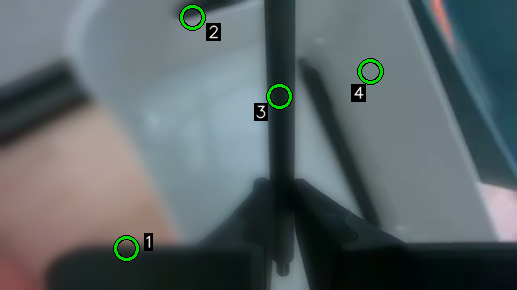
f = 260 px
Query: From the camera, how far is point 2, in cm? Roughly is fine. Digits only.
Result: 12
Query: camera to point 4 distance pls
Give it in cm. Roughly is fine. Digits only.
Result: 14
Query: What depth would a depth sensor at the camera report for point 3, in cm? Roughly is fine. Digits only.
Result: 9
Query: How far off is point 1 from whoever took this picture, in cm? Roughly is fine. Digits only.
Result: 4
